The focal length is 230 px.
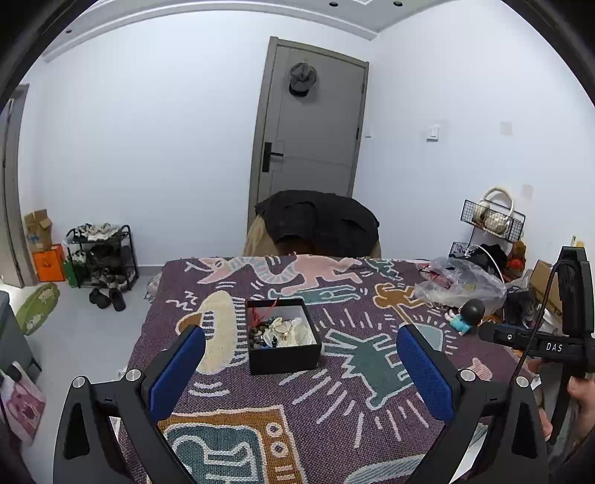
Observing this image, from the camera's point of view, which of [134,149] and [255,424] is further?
[134,149]

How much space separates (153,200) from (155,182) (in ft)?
0.449

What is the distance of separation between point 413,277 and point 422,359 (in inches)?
25.73

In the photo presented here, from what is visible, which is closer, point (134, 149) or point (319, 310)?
point (319, 310)

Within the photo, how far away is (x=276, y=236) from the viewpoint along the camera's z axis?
29.88 inches

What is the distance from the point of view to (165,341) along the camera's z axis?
0.321 m

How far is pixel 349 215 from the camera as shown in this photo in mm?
863

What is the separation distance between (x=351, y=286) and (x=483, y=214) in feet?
2.205

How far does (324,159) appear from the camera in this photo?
1746 millimetres

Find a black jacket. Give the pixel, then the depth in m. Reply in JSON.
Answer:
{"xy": [320, 222], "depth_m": 0.847}

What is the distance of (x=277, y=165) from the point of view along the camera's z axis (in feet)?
5.453

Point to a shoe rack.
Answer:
[100,257]

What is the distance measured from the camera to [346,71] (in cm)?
141.5

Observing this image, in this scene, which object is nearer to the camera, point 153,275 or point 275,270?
point 275,270

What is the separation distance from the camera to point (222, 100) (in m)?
1.320

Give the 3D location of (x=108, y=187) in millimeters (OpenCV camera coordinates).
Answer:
(-1528, -566, 1283)

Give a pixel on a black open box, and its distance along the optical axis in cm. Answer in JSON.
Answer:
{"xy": [285, 357], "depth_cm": 30.1}

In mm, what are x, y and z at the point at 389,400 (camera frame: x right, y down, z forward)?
(134, 212, 276)

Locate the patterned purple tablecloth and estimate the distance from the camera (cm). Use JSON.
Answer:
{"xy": [335, 421], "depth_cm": 24.6}

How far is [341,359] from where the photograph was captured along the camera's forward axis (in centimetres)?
35.4

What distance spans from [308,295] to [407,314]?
239mm
